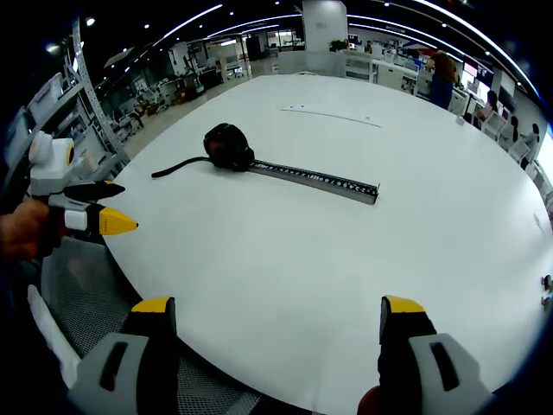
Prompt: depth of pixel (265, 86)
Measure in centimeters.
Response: 71.0 centimeters

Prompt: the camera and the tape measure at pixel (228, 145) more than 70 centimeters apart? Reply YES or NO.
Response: NO

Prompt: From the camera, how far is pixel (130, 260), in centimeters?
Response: 24.3 centimeters

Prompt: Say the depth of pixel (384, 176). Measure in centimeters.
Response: 28.7 centimeters

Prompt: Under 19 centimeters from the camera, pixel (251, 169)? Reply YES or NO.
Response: NO

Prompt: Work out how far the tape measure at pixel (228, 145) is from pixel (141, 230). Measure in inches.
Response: 9.2 inches

